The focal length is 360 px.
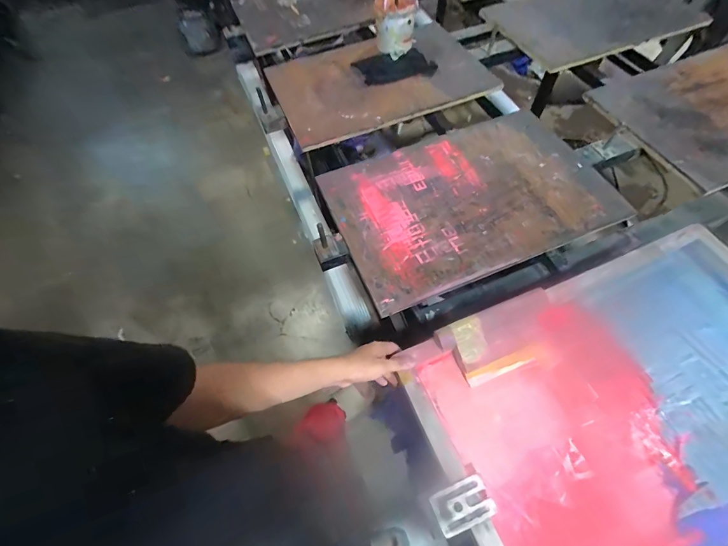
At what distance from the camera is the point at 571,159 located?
0.878 meters

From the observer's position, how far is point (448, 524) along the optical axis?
1.556ft

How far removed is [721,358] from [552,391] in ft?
0.970

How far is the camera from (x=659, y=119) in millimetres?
975

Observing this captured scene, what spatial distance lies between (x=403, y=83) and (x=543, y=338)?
87.5 centimetres

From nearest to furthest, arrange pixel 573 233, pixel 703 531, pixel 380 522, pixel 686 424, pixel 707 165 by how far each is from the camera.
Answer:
1. pixel 703 531
2. pixel 686 424
3. pixel 573 233
4. pixel 707 165
5. pixel 380 522

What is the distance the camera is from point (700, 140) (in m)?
0.927

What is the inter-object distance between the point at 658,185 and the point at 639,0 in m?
0.947

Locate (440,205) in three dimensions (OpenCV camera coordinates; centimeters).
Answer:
(17.4, -15.2, 81.7)

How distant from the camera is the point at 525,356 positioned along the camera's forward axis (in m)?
0.604

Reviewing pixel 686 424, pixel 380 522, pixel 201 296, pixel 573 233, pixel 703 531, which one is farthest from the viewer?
pixel 201 296

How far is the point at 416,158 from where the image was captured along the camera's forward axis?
0.888m

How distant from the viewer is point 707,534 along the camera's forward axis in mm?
491

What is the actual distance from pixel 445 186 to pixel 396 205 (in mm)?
135

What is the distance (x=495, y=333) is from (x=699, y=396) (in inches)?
13.26

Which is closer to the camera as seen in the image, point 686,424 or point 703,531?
point 703,531

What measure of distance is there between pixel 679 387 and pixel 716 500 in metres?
0.158

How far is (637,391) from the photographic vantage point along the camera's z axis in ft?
1.927

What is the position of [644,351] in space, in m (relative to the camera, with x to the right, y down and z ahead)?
(0.476, 0.133, 0.610)

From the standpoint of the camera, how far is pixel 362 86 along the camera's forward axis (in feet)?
3.580

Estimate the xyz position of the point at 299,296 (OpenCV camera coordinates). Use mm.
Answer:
(-321, 119, 1788)

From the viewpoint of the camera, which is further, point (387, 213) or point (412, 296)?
point (387, 213)

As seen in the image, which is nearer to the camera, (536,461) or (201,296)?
(536,461)
